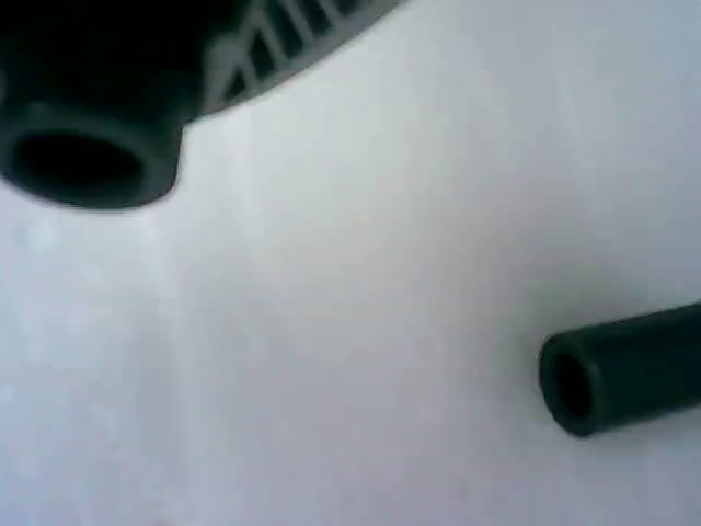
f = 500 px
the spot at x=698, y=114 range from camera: 6.8in
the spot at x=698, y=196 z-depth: 7.0in
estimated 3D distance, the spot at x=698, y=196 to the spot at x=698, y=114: 1.1in
